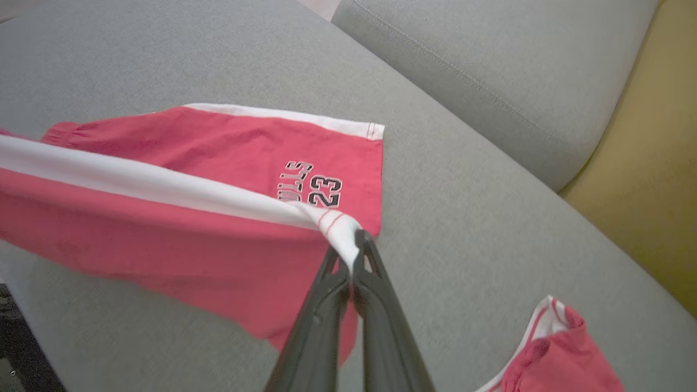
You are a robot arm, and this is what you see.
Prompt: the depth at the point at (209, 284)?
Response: around 21.0 centimeters

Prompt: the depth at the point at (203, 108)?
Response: around 28.2 centimeters

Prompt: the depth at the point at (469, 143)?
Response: around 34.3 centimeters

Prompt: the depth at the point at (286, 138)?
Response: around 28.4 centimeters

